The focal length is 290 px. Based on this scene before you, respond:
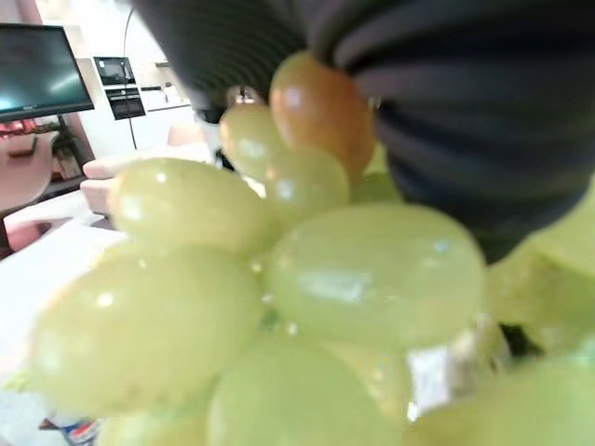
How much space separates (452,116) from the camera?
59 mm

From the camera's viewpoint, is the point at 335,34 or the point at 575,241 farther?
the point at 575,241

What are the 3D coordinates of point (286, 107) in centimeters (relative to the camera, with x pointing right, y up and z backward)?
(-0.3, 3.2, -8.3)

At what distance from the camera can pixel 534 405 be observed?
5.8 cm

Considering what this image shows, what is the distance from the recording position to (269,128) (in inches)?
3.23

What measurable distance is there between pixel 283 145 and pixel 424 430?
7.0 cm

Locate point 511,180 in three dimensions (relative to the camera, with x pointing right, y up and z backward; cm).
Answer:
(4.4, 0.9, -6.0)

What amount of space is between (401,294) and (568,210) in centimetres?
6.2

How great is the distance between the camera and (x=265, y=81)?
3.40 inches

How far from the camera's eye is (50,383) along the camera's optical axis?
0.112 metres

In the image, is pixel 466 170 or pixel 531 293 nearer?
pixel 466 170

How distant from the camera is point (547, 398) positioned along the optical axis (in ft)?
0.195

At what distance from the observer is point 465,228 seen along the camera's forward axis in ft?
0.245

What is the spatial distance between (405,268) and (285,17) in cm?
5.4

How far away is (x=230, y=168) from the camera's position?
10.0 centimetres

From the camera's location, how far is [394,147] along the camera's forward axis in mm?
73

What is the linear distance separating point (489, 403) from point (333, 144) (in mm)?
69

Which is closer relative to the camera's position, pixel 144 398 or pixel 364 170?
pixel 144 398

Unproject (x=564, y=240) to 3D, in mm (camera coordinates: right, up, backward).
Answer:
(99, -7, -104)

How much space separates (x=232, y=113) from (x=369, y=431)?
0.067 m
